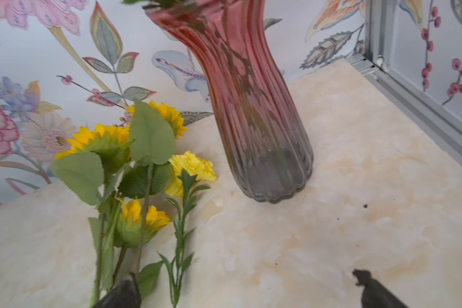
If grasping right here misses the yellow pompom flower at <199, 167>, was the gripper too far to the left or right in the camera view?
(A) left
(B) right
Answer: B
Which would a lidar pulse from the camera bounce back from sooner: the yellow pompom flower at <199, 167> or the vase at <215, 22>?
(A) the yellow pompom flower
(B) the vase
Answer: B
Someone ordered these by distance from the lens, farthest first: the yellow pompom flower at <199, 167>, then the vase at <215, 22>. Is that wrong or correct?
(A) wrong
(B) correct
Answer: B
